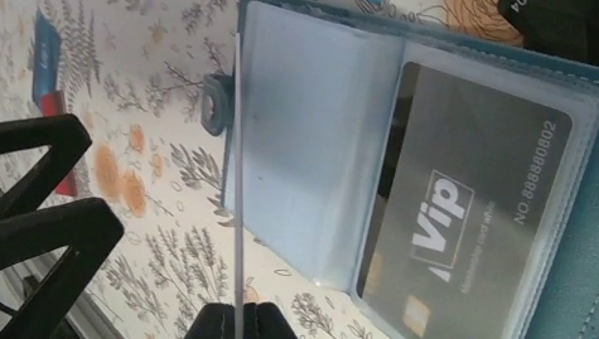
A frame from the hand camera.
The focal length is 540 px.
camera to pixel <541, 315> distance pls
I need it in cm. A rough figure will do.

It's roughly 15 centimeters from the lens.

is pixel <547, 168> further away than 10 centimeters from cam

yes

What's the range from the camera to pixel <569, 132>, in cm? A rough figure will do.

Its depth is about 13 centimeters.

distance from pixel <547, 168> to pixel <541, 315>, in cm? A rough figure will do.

Best guess: 4 centimeters.

